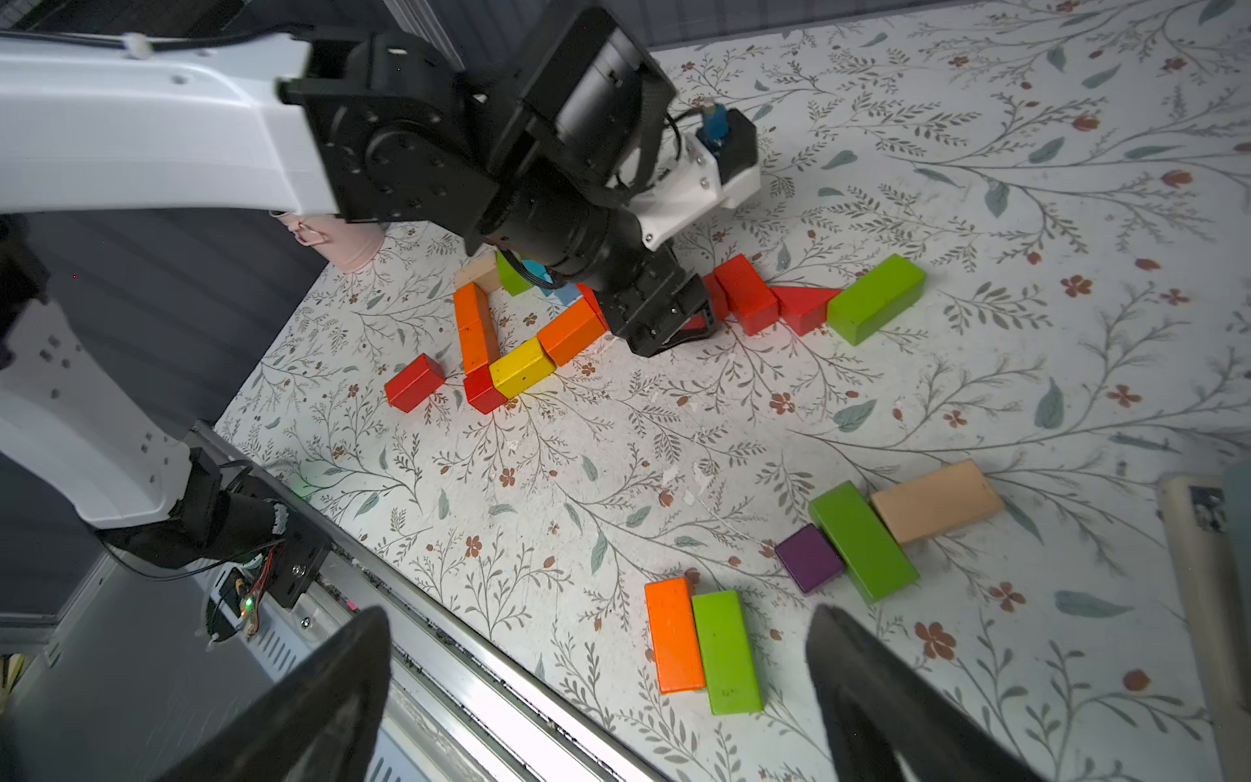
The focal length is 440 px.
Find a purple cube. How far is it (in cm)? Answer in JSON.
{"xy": [805, 552], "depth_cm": 27.5}
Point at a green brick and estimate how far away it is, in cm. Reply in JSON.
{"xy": [718, 612], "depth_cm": 27.8}
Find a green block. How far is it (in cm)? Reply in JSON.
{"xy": [879, 568], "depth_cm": 25.6}
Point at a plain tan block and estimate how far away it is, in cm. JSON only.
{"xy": [945, 500], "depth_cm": 25.9}
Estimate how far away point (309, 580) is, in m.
0.446
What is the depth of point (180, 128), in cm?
17.9
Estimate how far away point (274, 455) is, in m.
0.556
